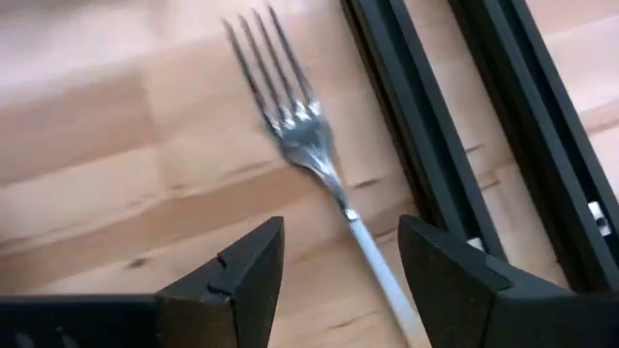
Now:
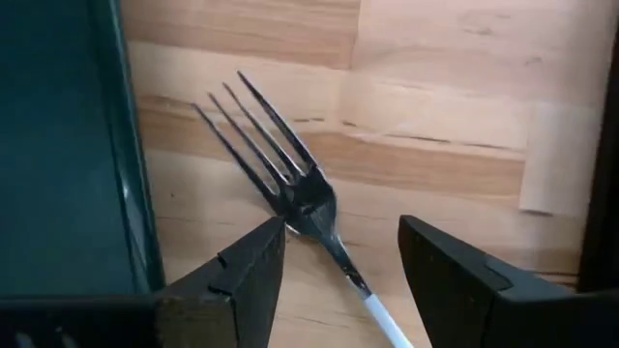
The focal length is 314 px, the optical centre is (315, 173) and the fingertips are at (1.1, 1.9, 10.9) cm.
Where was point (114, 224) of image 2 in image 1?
out of view
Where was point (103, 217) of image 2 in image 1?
out of view
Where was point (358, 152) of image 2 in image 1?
[196, 206]
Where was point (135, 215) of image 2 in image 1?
out of view
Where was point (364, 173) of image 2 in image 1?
[209, 223]
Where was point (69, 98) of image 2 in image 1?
out of view
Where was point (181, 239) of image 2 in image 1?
out of view
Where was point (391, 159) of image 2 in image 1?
[228, 199]
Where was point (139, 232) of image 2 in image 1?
out of view
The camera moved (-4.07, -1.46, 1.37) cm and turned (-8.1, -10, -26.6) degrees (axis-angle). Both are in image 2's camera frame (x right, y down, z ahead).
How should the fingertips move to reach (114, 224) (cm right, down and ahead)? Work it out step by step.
Match in image 1: out of view, so can't triangulate
Depth by eye ≈ 12.1 cm
Right of the camera = (x - centre x) * depth / focal length = (114 - 315) * 12.1 / 314 = -7.7 cm
Down from the camera = (y - centre y) * depth / focal length = (224 - 173) * 12.1 / 314 = 2.0 cm
Offset = (right, down, depth) - fingertips = (-7.7, 2.0, 12.1) - (1.1, 1.9, 10.9) = (-8.8, 0.1, 1.2) cm
Would closing now pinch that exact spot? no
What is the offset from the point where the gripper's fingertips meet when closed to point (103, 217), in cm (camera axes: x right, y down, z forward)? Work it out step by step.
Match in image 1: out of view, so can't triangulate
Depth by eye ≈ 12.2 cm
Right of the camera ≈ -8.4 cm
Down from the camera ≈ 1.8 cm
Offset = (right, down, depth) - fingertips = (-8.4, 1.8, 12.2) - (1.1, 1.9, 10.9) = (-9.5, -0.1, 1.3) cm
Would closing now pinch that exact spot? no
